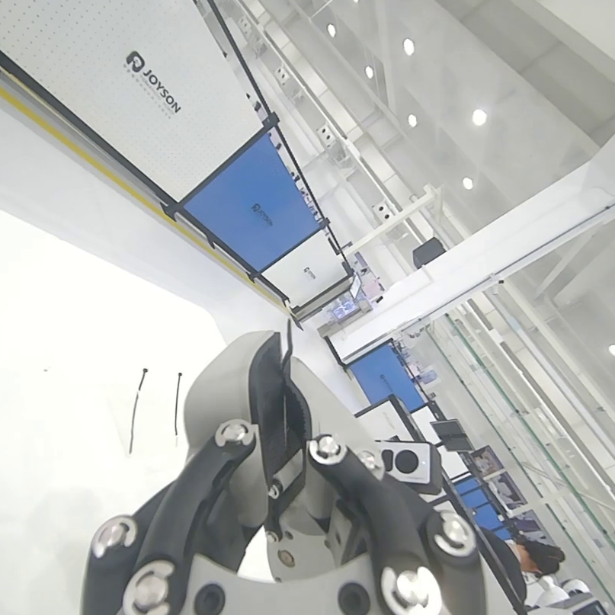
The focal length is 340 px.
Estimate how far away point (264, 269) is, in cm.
282.8
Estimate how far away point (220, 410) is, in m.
0.101
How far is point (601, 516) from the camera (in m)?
4.237
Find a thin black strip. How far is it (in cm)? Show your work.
Position in the image: (270, 120)
Edge pixels: (180, 204), (276, 116)
Apparent size = sqrt((276 - 180)^2 + (204 - 116)^2) = 130 px
Actual size ≈ 77.5 cm
Distance = focal length * actual size / apparent size = 340 * 77.5 / 130 = 202.7 cm
